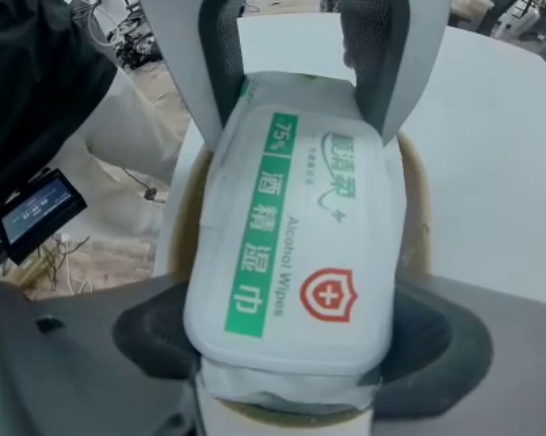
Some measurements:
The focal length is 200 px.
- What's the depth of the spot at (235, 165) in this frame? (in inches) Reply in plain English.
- The estimated depth of the spot at (235, 165) from the camera is 3.3 inches.
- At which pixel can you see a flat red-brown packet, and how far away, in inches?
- I can't answer that: there isn't a flat red-brown packet in the photo.
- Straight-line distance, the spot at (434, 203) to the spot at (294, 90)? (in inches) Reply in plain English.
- The distance of the spot at (434, 203) from the spot at (294, 90) is about 7.9 inches.
